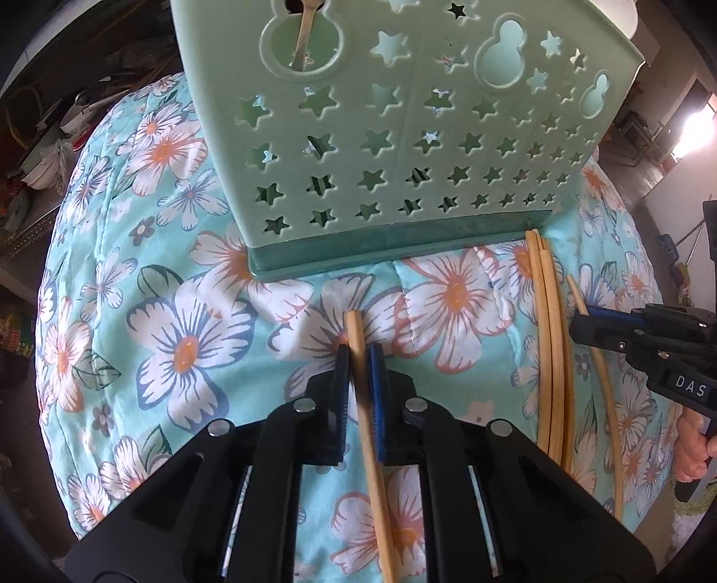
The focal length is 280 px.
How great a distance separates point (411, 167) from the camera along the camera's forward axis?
9.4 cm

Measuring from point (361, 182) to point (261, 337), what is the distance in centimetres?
7.6

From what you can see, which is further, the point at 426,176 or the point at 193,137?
the point at 193,137

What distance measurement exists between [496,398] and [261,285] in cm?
12.5

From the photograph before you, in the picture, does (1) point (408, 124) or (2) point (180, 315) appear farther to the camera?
(2) point (180, 315)

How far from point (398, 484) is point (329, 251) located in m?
0.111

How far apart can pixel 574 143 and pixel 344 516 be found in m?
0.205

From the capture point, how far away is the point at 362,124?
0.074 m

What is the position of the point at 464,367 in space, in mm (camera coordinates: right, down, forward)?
(49, 38, 119)

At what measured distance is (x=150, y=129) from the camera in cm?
15.0

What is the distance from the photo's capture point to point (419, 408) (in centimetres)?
7.6

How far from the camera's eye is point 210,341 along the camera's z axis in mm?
109

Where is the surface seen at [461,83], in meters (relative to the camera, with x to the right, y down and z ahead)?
(0.031, -0.062, 0.064)

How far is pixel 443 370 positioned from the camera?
0.118 meters

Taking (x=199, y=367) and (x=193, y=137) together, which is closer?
(x=199, y=367)

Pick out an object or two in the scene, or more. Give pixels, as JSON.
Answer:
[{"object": "metal spoon handle", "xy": [306, 32]}]

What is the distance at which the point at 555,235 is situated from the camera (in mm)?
152

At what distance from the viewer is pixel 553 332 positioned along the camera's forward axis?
0.122 metres
